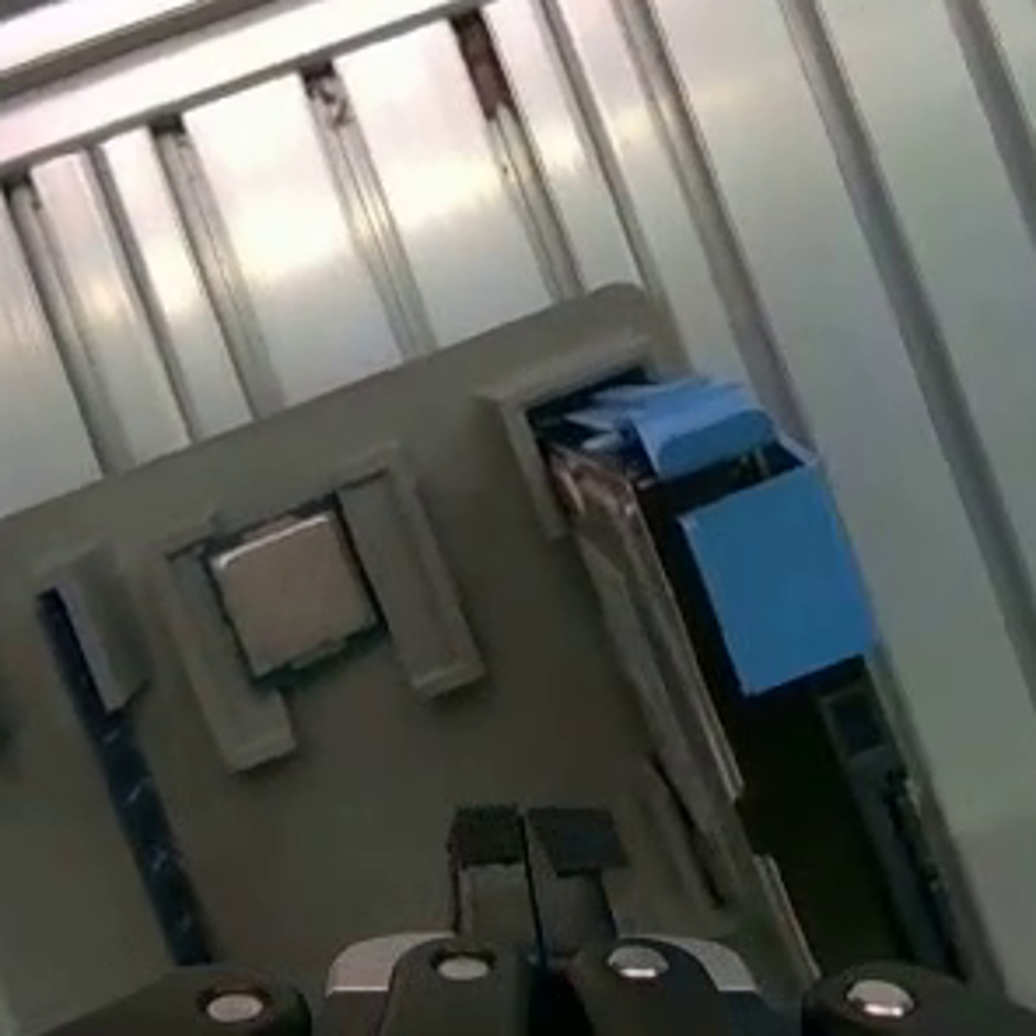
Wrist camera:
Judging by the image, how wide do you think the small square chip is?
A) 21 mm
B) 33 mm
B)
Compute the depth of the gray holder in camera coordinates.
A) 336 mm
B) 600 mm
A)
